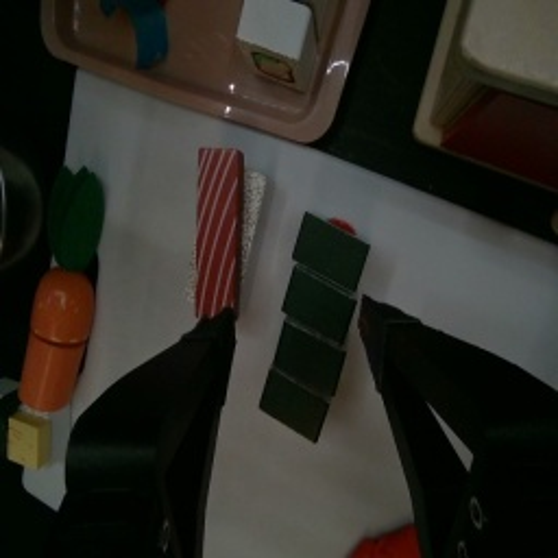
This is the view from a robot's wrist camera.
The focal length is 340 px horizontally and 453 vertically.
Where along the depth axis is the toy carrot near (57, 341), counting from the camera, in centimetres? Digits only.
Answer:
24.2
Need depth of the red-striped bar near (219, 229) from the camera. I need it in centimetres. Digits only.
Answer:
20.3
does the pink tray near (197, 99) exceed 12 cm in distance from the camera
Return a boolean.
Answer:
True
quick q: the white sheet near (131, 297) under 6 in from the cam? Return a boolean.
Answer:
False
